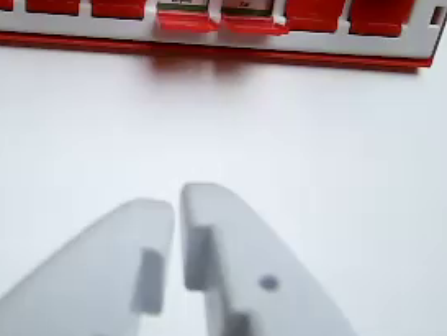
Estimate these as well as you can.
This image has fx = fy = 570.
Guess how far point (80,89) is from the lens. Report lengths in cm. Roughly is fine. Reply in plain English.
Looking through the camera, point (80,89) is about 27 centimeters away.
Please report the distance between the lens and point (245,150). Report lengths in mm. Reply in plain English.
Relative to the camera, point (245,150) sits at a depth of 276 millimeters.
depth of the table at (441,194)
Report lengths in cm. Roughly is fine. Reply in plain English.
Along the camera's viewing axis, the table at (441,194) is 29 centimeters out.
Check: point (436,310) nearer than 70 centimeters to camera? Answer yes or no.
yes
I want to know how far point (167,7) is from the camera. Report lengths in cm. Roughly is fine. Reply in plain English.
From the lens, point (167,7) is about 27 centimeters away.
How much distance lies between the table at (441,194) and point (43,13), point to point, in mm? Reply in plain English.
The distance from the table at (441,194) to point (43,13) is 206 millimeters.
